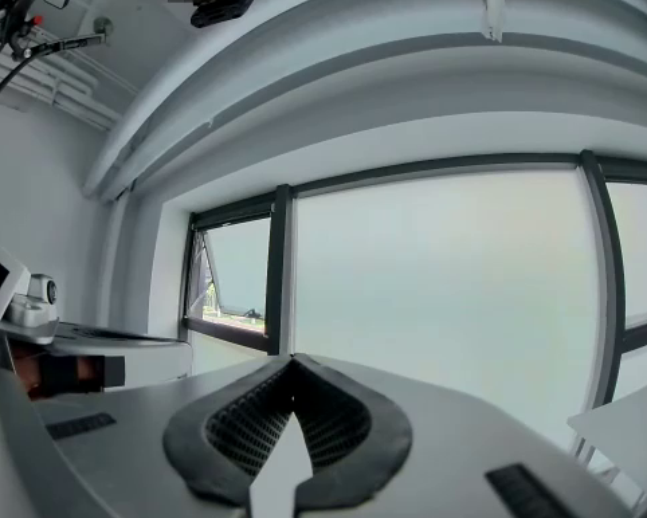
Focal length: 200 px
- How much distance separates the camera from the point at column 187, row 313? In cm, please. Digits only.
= 132.7
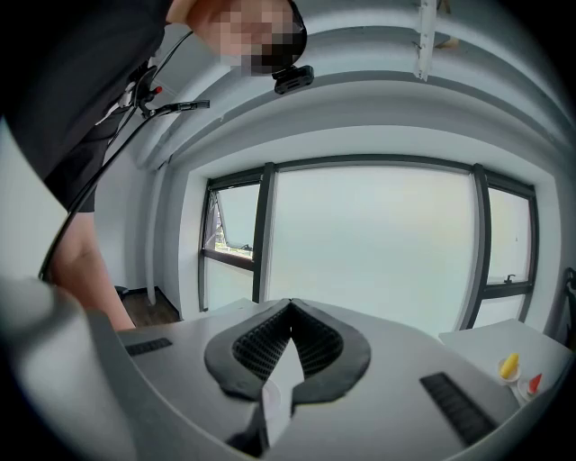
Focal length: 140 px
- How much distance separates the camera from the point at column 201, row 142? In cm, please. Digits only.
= 107.3
